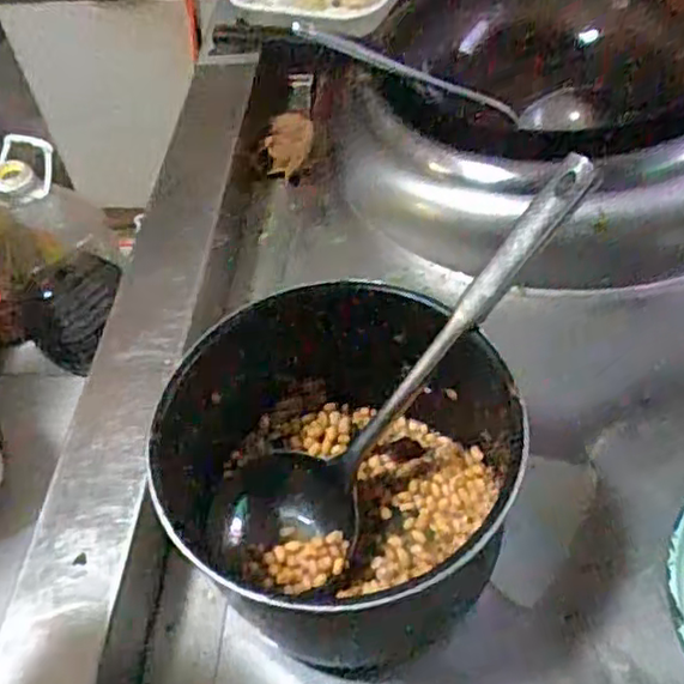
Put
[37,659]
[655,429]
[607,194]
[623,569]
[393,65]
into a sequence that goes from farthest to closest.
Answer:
[393,65], [607,194], [655,429], [623,569], [37,659]

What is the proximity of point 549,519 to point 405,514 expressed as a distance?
109 millimetres

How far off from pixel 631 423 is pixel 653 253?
18.4cm

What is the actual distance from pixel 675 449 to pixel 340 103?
51.0 cm

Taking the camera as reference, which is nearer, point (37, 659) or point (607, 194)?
point (37, 659)

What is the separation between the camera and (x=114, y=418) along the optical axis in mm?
634

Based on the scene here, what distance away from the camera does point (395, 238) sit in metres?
0.830

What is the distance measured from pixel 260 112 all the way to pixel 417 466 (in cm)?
61.3

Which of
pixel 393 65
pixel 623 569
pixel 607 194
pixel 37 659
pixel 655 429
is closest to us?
pixel 37 659

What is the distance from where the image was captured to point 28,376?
5.620 feet

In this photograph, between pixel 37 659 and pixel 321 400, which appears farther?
pixel 321 400

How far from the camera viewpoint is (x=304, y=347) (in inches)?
23.27

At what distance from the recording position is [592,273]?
731mm

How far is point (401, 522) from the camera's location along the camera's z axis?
1.963ft

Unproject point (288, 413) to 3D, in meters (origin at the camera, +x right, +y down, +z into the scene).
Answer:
(-0.043, 0.057, 0.618)

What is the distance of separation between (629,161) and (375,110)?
295mm

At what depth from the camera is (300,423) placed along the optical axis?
2.038 feet

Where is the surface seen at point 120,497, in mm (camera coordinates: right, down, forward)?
(-168, 118, 589)

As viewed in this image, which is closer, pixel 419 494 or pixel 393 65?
pixel 419 494

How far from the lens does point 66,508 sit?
58.5 cm

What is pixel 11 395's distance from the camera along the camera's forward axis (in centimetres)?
167.9

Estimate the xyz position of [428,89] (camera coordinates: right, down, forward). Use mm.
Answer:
(95, -278, 849)

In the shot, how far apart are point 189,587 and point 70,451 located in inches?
5.81
